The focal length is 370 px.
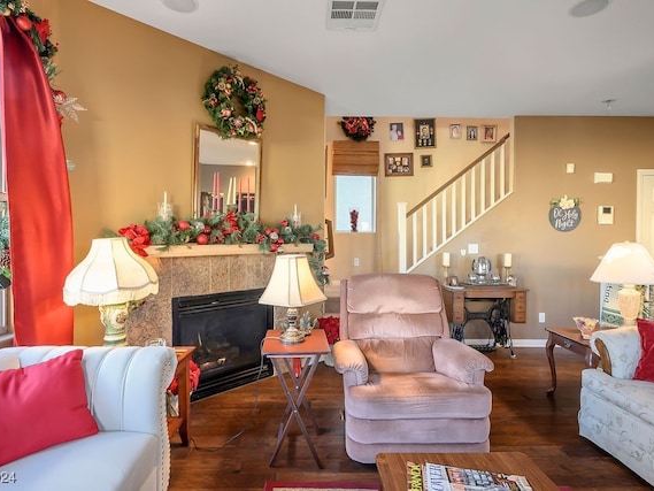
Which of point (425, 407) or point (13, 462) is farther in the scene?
point (425, 407)

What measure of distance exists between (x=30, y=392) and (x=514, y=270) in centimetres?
459

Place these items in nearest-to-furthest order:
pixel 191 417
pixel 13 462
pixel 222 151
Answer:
pixel 13 462 → pixel 191 417 → pixel 222 151

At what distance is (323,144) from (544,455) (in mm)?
3100

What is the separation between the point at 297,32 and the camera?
8.96 ft

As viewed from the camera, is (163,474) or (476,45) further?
(476,45)

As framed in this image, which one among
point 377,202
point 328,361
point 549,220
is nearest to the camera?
point 328,361

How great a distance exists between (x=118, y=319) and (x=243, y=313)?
1374 mm

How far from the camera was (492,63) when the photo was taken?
127 inches

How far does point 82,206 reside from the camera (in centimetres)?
232

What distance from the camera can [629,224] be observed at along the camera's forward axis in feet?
14.7

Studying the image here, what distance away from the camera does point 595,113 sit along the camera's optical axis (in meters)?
4.38

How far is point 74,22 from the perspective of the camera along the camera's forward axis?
2.26 m

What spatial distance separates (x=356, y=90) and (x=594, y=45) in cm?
196

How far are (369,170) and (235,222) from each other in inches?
120

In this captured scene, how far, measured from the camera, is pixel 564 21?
8.50ft

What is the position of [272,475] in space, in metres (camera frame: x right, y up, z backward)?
(-0.29, -1.22, -1.96)

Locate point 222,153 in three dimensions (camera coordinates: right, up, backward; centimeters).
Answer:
(-88, 77, -308)

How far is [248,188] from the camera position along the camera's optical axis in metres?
3.24

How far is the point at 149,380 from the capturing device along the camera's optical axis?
156 cm

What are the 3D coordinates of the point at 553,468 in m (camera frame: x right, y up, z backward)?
(1.25, -1.23, -2.08)

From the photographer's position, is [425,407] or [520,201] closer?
[425,407]

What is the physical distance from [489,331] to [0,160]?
4.79 m
